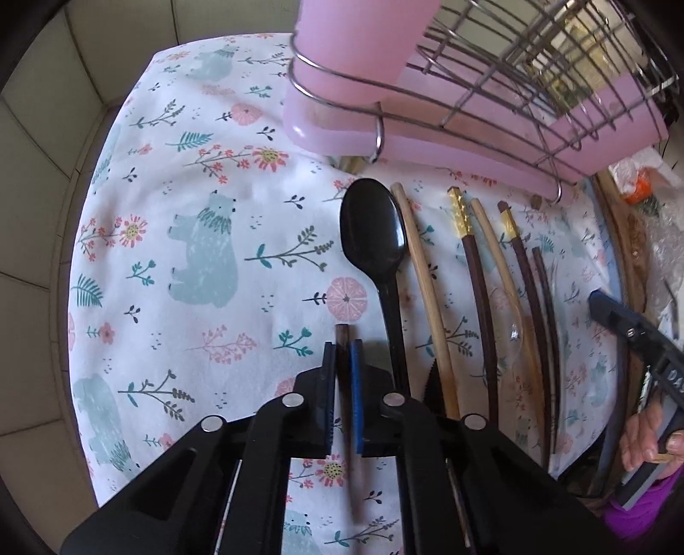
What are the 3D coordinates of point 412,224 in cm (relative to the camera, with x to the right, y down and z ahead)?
(3.8, -3.1, 13.8)

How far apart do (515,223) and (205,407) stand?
23.6 centimetres

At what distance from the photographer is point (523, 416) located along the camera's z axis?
14.2 centimetres

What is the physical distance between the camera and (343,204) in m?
0.133

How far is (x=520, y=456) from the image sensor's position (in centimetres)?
4.5

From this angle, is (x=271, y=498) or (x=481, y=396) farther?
(x=481, y=396)

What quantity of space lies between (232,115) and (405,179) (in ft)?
0.396

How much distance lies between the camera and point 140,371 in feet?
0.322

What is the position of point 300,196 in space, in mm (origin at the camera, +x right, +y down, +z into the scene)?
(-24, -48, 142)

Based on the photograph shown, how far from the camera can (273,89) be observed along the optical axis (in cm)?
14.8

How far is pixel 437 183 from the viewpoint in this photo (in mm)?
163

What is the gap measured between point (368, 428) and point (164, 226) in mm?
138

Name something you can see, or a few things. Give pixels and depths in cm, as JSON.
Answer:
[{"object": "slim dark chopstick", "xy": [342, 337], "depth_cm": 12.8}]

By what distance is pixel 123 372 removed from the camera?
0.311ft

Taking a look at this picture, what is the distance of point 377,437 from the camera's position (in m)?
0.064

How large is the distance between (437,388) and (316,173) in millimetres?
141

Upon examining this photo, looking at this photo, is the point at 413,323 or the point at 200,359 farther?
the point at 413,323

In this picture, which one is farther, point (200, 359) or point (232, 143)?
point (232, 143)
